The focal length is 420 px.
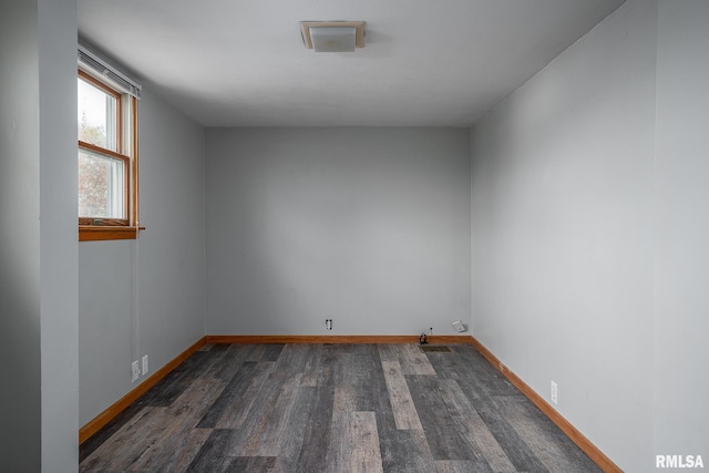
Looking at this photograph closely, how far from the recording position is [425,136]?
512 cm

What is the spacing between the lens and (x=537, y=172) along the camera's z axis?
10.7 feet

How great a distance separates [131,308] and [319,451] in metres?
1.87

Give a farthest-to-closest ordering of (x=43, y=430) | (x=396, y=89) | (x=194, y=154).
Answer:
(x=194, y=154), (x=396, y=89), (x=43, y=430)

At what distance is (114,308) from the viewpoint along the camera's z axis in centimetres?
310

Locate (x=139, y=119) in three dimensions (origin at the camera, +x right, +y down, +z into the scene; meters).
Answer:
(-1.75, -0.95, 3.42)

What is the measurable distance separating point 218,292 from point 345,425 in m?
2.80

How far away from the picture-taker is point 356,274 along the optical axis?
16.8 ft

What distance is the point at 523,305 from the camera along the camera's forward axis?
138 inches

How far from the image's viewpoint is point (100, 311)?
292 cm

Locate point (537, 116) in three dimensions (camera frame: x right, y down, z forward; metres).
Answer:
(1.42, -0.92, 3.25)

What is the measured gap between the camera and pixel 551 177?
3031 millimetres

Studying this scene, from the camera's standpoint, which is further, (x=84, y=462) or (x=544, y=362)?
(x=544, y=362)

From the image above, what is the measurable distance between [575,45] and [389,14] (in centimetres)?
127

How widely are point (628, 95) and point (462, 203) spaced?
2981 mm

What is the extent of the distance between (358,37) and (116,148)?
6.66ft

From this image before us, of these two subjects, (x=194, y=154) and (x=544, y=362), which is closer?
(x=544, y=362)

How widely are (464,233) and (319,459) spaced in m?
3.36

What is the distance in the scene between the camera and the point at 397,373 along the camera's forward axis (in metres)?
3.96

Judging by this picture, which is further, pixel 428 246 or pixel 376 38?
pixel 428 246

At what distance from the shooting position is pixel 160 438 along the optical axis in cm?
272

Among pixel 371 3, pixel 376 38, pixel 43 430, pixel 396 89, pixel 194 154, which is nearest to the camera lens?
pixel 43 430

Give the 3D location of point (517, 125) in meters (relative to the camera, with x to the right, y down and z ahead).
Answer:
(1.42, -0.96, 3.67)
